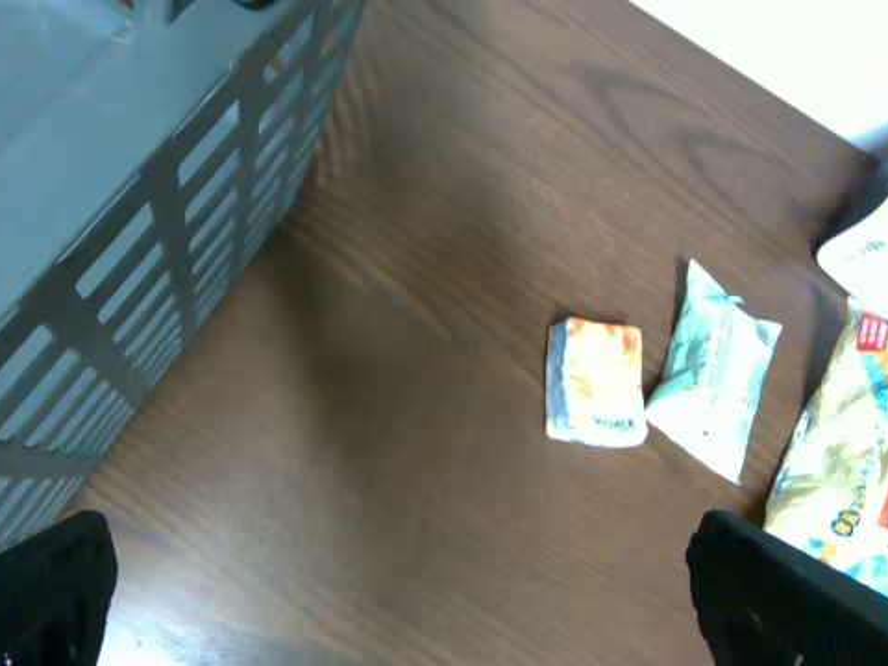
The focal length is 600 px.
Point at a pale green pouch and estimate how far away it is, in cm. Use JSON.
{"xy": [702, 406], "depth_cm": 36.3}
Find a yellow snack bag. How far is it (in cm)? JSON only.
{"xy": [875, 505], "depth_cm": 34.7}
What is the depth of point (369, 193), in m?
0.395
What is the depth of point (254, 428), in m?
0.338
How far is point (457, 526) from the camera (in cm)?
34.7
